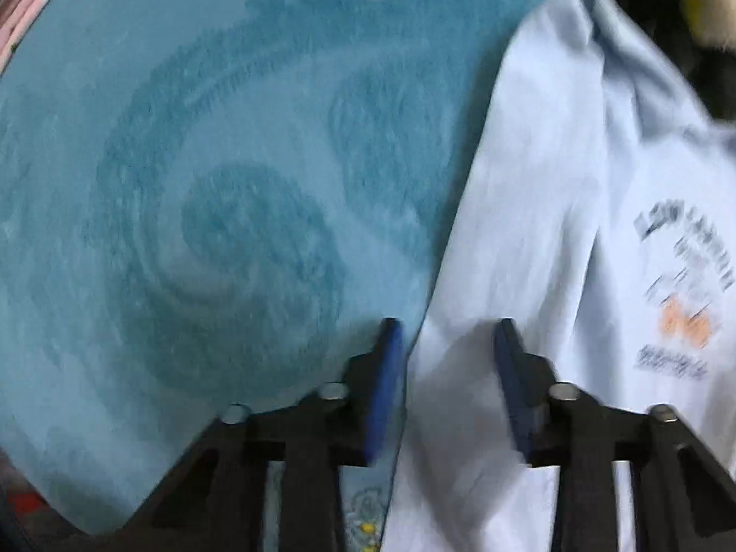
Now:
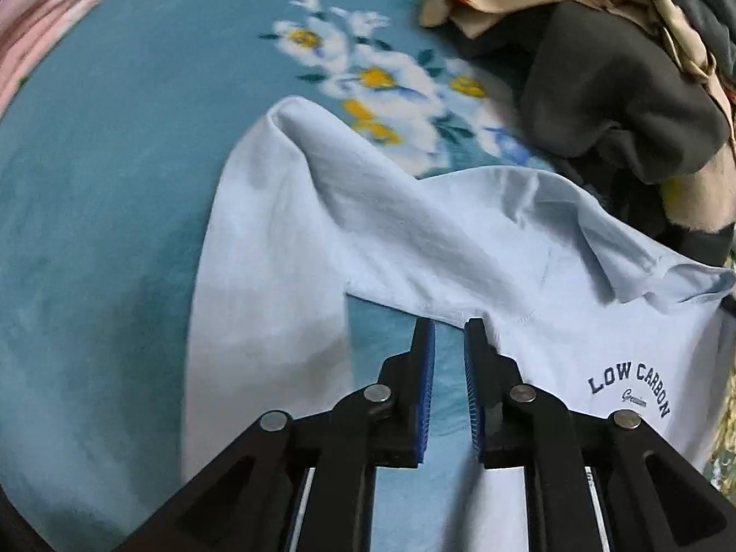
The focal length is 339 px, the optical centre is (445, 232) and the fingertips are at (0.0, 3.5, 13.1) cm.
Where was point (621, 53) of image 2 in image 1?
out of view
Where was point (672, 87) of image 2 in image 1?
out of view
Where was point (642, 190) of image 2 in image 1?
[664, 12]
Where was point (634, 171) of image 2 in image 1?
out of view
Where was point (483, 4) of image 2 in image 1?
out of view
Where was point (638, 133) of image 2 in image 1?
out of view
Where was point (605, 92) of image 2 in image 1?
out of view
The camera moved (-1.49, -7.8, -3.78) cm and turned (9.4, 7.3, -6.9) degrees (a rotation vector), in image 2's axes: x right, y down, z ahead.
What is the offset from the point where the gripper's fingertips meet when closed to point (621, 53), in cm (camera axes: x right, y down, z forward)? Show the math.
In image 1: out of view, so can't triangulate
Depth ≈ 18.2 cm
Right of the camera ≈ 11.8 cm
Down from the camera ≈ -12.1 cm
From the fingertips = (right, down, depth) − fingertips = (11.8, -12.1, 18.2) − (0.0, 3.5, 13.1) = (11.8, -15.6, 5.1) cm
Is that point where the fingertips would close? no
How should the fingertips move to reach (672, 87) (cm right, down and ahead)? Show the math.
In image 1: out of view, so can't triangulate
Depth ≈ 18.9 cm
Right of the camera ≈ 16.5 cm
Down from the camera ≈ -10.5 cm
From the fingertips = (right, down, depth) − fingertips = (16.5, -10.5, 18.9) − (0.0, 3.5, 13.1) = (16.5, -14.0, 5.8) cm
Is that point where the fingertips would close? no
